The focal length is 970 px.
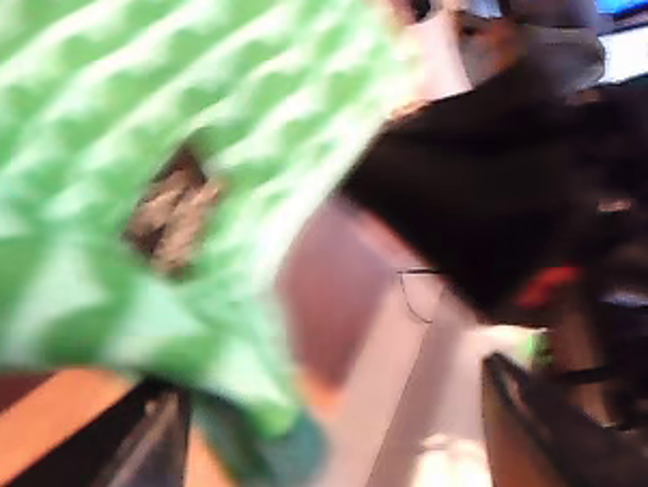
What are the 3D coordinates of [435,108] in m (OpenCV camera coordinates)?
(0.036, -0.043, 0.309)

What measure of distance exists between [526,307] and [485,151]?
0.162ft

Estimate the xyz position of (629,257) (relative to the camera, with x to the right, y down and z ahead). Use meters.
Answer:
(0.091, 0.004, 0.296)

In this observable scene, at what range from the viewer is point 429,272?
0.32 m

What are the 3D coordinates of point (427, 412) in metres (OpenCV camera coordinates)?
(0.045, 0.073, 0.433)

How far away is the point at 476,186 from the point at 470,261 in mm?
24

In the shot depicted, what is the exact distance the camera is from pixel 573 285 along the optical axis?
0.976 ft

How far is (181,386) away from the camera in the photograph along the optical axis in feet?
0.41

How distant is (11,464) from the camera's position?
0.747ft

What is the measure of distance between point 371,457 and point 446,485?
7.2cm

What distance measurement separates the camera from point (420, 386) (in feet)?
1.41

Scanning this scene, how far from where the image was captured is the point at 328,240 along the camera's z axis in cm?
37.6

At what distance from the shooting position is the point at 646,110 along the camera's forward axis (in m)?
0.31

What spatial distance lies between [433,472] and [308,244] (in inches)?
5.07

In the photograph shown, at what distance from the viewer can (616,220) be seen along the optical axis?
0.29m

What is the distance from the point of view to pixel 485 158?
29.8cm

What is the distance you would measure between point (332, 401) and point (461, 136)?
11.6cm

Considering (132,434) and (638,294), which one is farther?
(638,294)
